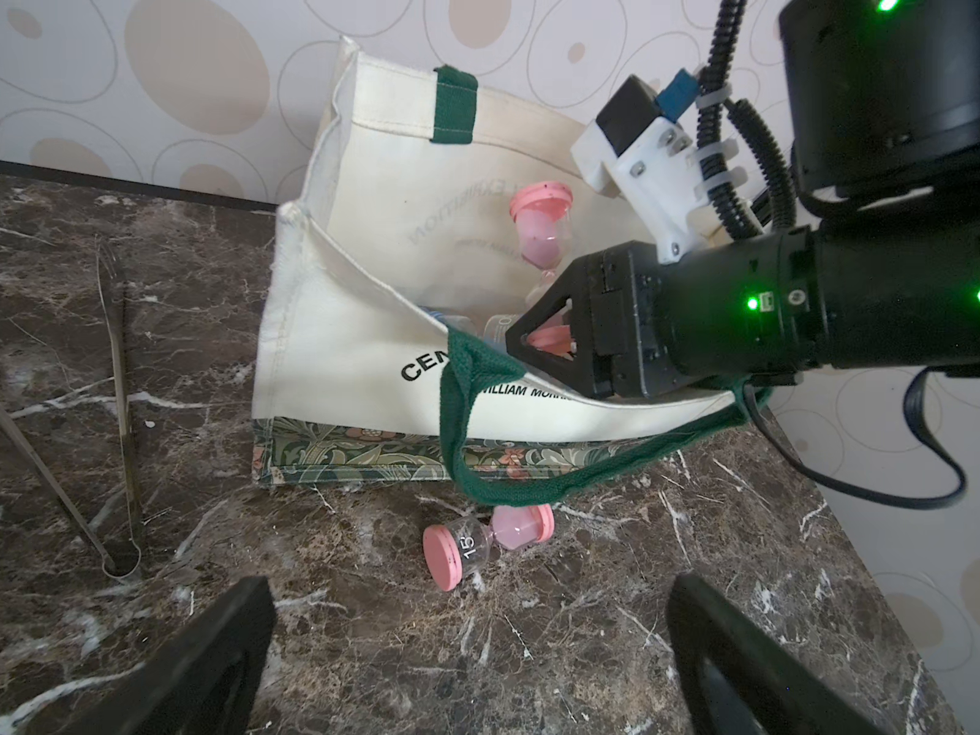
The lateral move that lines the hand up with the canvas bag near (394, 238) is 5 centimetres to the left.
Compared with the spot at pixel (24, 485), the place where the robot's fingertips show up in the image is lower.
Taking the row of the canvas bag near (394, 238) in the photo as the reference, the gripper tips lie below it.
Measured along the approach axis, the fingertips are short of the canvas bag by 23 centimetres.
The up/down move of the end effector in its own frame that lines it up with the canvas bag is 3 centimetres up.
